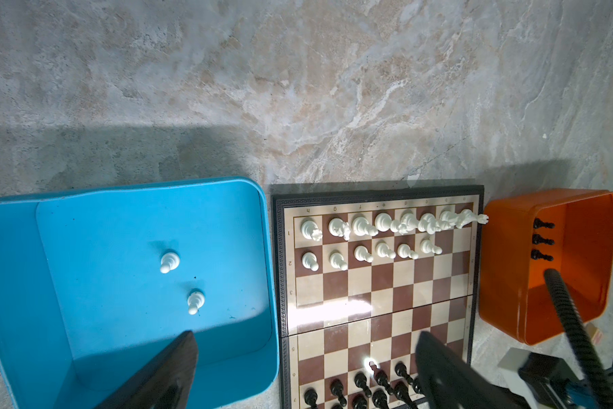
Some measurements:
Operator: what's the side-to-side gap from the fingers to the orange tray at 507,283
Report lengths in cm. Roughly is fine. Tell me briefly.
Robot: Best guess: 28 cm to the right.
Operator: What's the camera's distance to the orange tray at 507,283? Report lengths in cm. Roughly is fine. Tell me briefly.
Robot: Depth: 31 cm.
